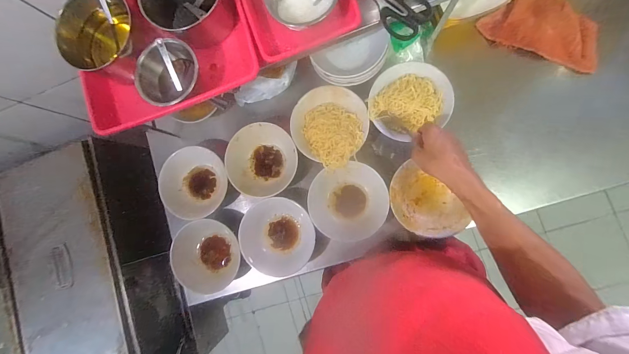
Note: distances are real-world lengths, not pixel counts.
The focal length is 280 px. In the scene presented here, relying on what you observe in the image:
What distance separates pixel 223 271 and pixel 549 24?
0.835m

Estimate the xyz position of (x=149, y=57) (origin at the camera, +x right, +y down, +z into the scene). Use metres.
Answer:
(-0.280, -0.203, 0.467)

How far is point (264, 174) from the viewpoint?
2.034 feet

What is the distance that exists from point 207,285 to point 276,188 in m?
0.278

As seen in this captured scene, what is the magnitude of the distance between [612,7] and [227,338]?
1.942 metres

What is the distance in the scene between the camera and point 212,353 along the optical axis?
1.484m

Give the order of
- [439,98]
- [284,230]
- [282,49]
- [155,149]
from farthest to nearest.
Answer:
1. [155,149]
2. [284,230]
3. [439,98]
4. [282,49]

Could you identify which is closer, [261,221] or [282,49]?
[282,49]

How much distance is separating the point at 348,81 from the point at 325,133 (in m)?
0.113

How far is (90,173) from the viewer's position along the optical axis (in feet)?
2.314

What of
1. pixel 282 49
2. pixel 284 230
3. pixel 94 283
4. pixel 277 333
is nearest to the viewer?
pixel 282 49

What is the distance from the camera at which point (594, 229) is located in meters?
1.308

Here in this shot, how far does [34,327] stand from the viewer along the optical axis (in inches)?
27.20

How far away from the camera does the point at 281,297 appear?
1.459 m

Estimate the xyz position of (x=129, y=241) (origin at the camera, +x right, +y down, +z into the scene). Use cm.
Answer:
(-49.0, 17.0, 72.9)

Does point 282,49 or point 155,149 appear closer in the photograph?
point 282,49

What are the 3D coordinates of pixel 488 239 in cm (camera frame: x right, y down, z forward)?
(25.0, 9.1, 39.7)

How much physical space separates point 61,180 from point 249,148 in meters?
0.585

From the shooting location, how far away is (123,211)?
72.7cm

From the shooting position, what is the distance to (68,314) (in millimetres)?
720

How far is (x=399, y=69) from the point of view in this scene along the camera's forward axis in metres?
0.557

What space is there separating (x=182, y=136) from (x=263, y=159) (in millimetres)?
230

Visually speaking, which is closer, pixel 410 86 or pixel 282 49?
pixel 282 49
